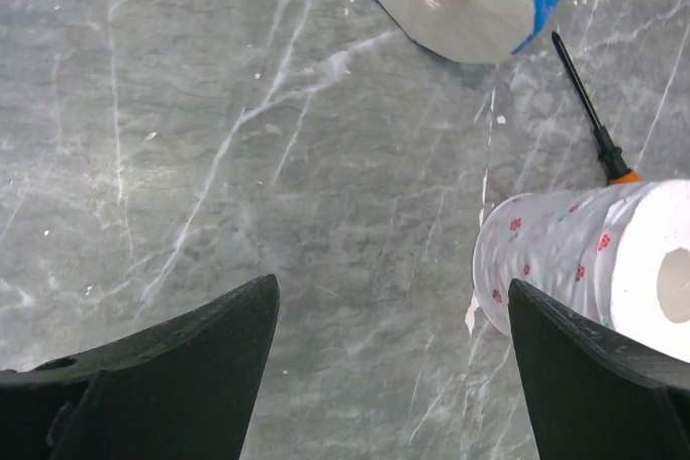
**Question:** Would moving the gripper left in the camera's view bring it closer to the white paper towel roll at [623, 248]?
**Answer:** No.

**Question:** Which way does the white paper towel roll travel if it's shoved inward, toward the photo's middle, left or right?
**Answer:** Left.

